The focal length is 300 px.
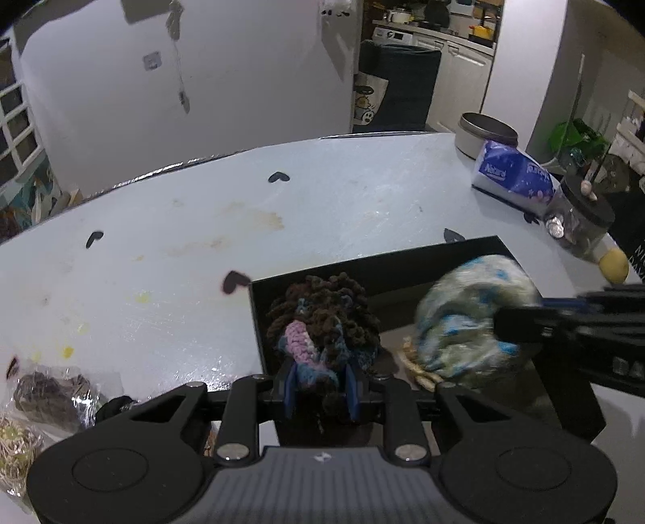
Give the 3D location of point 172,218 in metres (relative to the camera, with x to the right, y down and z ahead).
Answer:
(-0.177, -0.091, 0.319)

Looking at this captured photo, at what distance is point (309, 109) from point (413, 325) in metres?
0.978

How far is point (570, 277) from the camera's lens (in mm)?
283

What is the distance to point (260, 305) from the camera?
0.179 m

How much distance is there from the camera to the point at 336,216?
0.322m

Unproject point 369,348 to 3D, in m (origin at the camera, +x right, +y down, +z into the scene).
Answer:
(0.025, 0.029, 0.158)

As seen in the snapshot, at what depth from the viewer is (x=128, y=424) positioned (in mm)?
62

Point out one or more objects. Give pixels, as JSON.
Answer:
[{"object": "black box", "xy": [463, 253]}]

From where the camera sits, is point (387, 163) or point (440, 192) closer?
point (440, 192)

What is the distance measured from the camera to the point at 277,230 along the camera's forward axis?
1.008ft

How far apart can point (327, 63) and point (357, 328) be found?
102.7 cm

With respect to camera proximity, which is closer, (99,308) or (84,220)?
(99,308)

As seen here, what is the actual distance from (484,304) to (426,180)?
28.2 centimetres

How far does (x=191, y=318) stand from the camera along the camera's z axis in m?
0.243

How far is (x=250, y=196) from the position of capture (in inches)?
13.41

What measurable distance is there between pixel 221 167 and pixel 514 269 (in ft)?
1.250

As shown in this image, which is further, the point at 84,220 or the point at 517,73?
the point at 517,73

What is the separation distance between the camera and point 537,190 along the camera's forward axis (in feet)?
1.041
